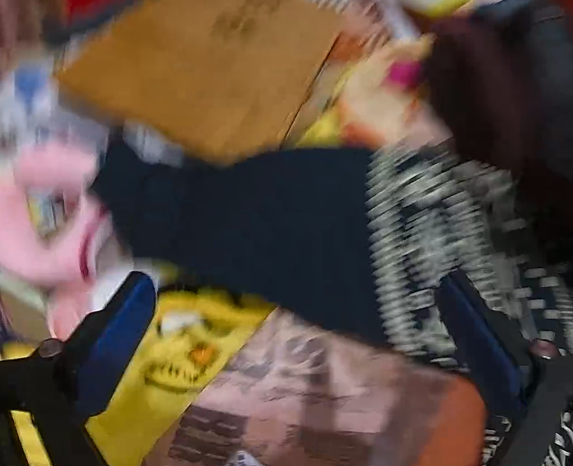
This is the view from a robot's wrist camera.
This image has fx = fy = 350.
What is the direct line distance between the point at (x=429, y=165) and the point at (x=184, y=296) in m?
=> Approximately 0.207 meters
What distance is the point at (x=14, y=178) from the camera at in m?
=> Approximately 0.350 meters
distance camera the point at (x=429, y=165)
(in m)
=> Approximately 0.243 meters
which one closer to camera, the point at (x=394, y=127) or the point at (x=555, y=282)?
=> The point at (x=555, y=282)
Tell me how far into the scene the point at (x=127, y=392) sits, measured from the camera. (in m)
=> Approximately 0.200 meters
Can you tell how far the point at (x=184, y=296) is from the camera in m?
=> Approximately 0.244 meters
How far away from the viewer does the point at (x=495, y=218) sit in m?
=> Approximately 0.225 meters
